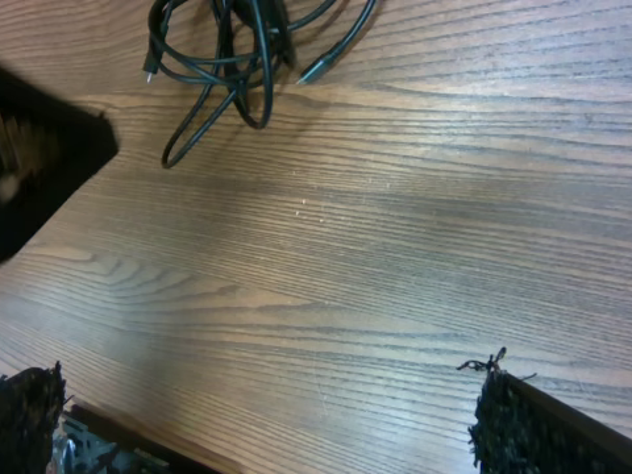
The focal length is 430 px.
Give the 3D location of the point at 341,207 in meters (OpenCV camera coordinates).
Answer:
(0.018, -0.022, 0.315)

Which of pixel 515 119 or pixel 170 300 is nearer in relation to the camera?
pixel 515 119

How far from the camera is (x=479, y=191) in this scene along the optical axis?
0.28m

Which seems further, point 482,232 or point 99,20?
point 99,20

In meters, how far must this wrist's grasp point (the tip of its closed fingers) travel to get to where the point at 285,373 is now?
0.28

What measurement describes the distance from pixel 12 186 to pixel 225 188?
23.7 centimetres

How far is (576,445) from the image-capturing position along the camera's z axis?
7.2cm

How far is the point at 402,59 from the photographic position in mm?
279

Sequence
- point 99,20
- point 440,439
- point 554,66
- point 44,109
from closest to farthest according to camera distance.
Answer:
point 44,109, point 554,66, point 440,439, point 99,20

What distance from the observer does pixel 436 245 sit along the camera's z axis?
0.966ft

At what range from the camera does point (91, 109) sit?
39.5 cm

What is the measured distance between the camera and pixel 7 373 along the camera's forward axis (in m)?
0.56

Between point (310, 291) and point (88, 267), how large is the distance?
0.26 meters

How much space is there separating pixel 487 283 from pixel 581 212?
6.6cm

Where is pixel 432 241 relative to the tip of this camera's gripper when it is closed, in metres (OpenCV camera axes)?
(0.087, -0.031, 0.201)

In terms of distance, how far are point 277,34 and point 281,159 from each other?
0.289ft

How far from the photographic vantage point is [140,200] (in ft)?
1.29

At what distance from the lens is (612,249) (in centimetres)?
25.7

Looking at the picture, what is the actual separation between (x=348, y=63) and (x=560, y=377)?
0.24 metres

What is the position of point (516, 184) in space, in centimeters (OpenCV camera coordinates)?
(12.0, -3.1, 26.9)

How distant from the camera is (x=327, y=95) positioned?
11.93 inches

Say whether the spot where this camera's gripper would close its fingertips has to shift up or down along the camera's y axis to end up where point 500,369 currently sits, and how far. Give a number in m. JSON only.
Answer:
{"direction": "down", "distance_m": 0.053}

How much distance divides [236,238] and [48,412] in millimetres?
276

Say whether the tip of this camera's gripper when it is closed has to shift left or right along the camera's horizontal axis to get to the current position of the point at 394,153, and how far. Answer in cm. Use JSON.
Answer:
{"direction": "right", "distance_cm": 6.1}

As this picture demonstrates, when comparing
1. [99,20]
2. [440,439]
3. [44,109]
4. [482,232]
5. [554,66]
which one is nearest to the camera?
[44,109]

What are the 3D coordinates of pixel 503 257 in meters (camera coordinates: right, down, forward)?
(0.117, 0.013, 0.280)

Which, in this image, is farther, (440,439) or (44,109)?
(440,439)
